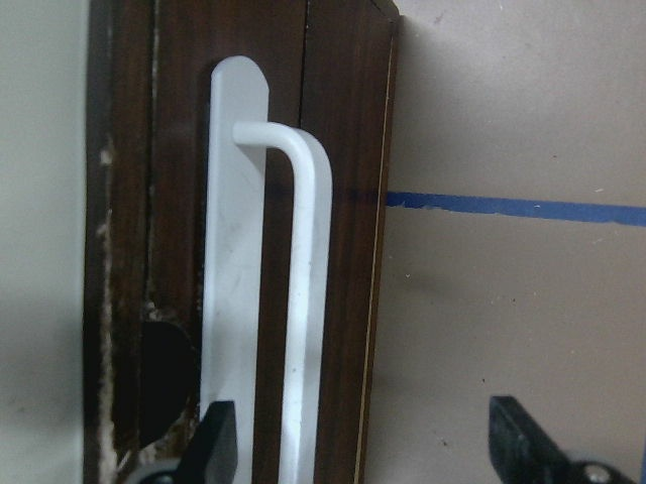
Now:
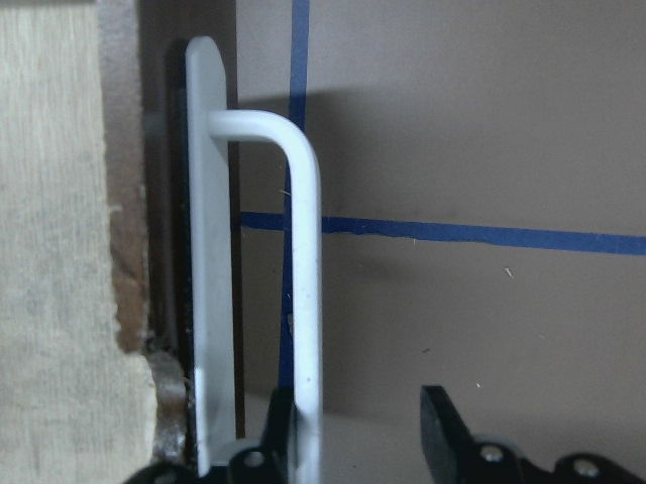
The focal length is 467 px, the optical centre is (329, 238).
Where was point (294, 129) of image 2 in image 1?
moved
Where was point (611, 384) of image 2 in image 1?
out of view
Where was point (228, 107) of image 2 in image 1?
moved
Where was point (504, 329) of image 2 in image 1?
out of view
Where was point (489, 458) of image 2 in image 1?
on the gripper
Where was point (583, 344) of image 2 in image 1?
out of view
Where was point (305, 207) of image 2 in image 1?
moved
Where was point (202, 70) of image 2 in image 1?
moved
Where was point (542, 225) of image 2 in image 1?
out of view
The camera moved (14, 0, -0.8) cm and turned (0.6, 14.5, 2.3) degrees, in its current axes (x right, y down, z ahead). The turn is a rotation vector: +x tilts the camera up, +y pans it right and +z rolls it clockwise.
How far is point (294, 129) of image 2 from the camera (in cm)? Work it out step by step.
Match in image 1: it moved, so can't triangulate
Depth by eye ≈ 13.5 cm
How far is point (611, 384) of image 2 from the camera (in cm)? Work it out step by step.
Match in image 1: out of view, so can't triangulate
Depth by eye ≈ 24.5 cm
